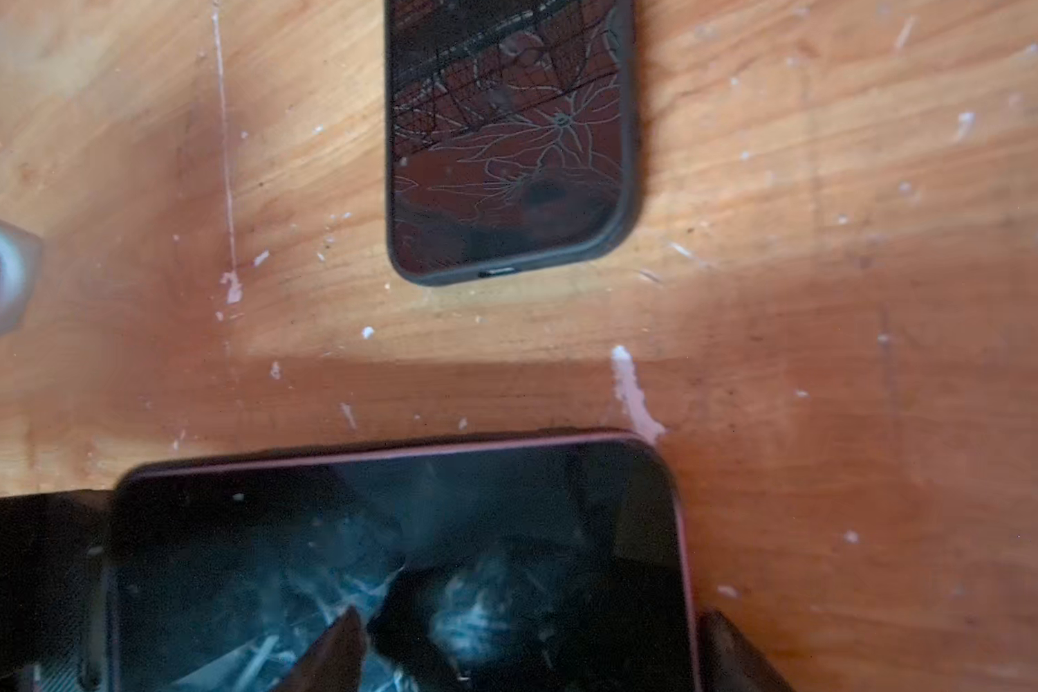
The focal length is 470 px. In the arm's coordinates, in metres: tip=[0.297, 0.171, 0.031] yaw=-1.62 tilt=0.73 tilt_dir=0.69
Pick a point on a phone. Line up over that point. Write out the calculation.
Phone: at (514, 122)
Spot straight below the gripper: (524, 636)
Gap right in the picture ~ -0.009 m
Gap up in the picture ~ 0.109 m
Picture right, in the arm's axes = (cos(yaw), sin(yaw)) = (cos(-1.62), sin(-1.62)) = (-0.049, -0.999)
Picture up, in the arm's axes = (-sin(yaw), cos(yaw)) = (0.999, -0.049)
Move = gap right * picture right + gap up * picture up = -0.009 * (-0.049, -0.999) + 0.109 * (0.999, -0.049) = (0.109, 0.004) m
New position = tip + move = (0.297, 0.171) + (0.109, 0.004) = (0.406, 0.175) m
Distance to move = sqrt(0.109**2 + 0.004**2) = 0.109 m
Lined up to begin with (within 0.02 m)? 0.109 >= 0.02, so no
